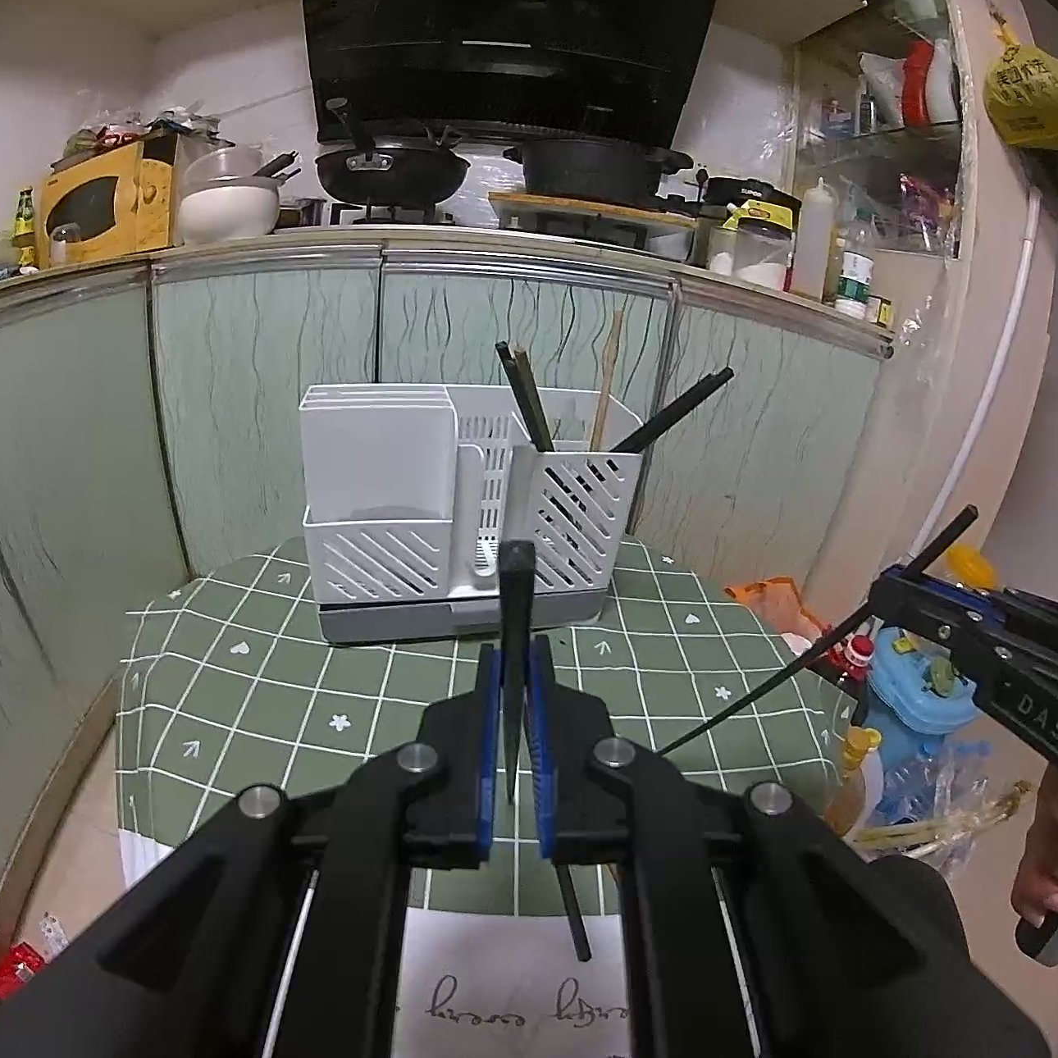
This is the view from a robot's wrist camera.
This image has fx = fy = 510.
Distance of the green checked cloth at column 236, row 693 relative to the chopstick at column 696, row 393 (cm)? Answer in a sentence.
The 3D distance between the chopstick at column 696, row 393 and the green checked cloth at column 236, row 693 comes to 38.1 centimetres.
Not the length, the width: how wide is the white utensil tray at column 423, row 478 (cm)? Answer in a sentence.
The width across the white utensil tray at column 423, row 478 works out to 16.5 centimetres.
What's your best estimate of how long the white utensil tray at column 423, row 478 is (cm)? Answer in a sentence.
Based on the photo, the length of the white utensil tray at column 423, row 478 is estimated at 23.7 centimetres.
